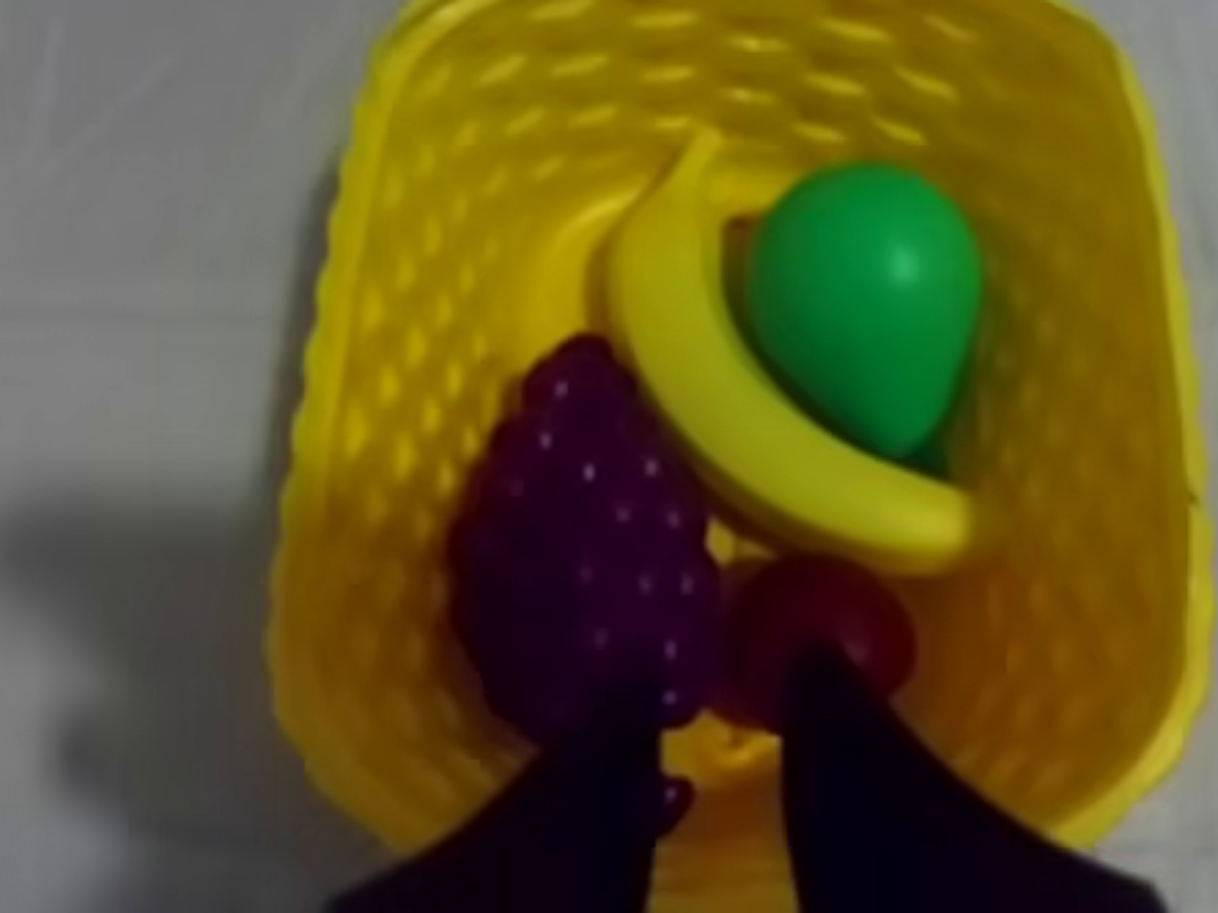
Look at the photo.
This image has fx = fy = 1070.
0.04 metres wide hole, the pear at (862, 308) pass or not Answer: No.
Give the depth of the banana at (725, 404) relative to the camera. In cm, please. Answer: 29.2
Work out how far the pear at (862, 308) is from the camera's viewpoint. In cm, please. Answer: 28.6
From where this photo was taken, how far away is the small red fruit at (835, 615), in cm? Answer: 27.0
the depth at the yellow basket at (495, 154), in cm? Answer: 30.1
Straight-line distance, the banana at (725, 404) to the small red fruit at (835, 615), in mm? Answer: 65
